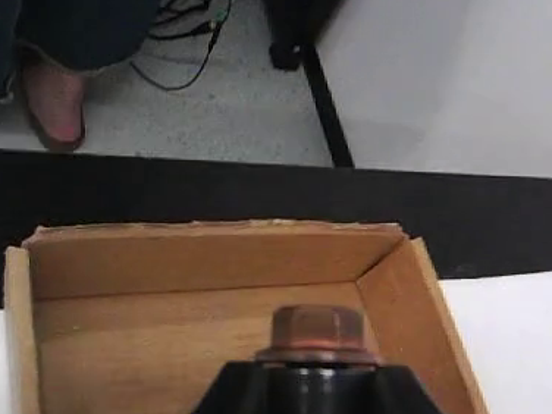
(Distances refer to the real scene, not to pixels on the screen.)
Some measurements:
**Question:** Between pixel (458, 405) and pixel (445, 16), how far is it? A rough figure will do.
**Answer:** 927 millimetres

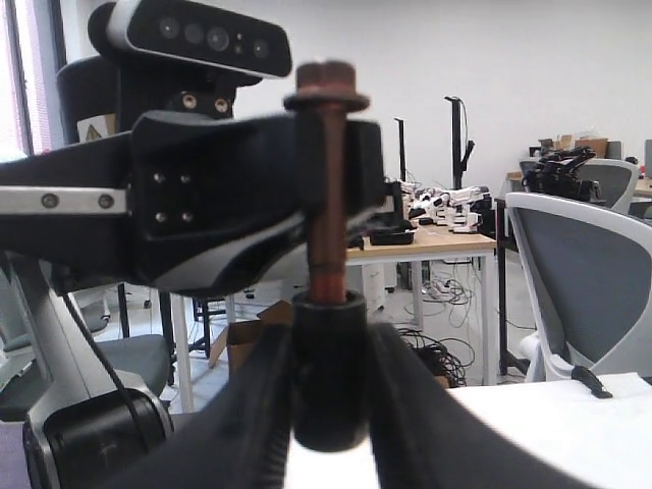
**Question:** Between the black cylindrical sleeve @ (328, 380) and pixel (289, 411), how far is it? A rough figure will do.
**Answer:** 10 millimetres

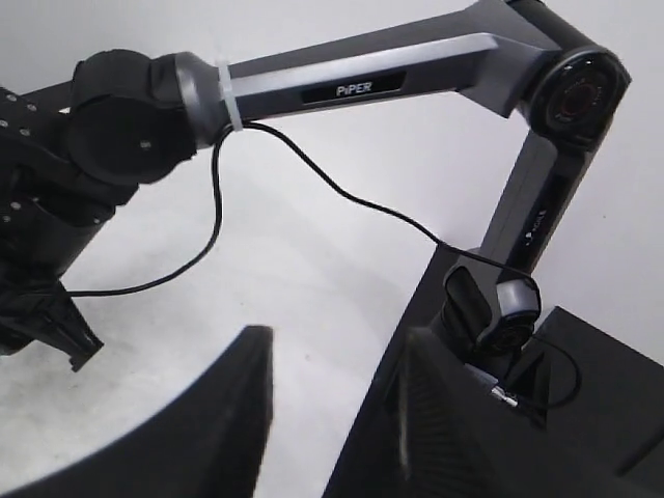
**Question:** Between the cloth @ (312, 281) and pixel (210, 419), how far is it? A rough figure will do.
**Answer:** 592 millimetres

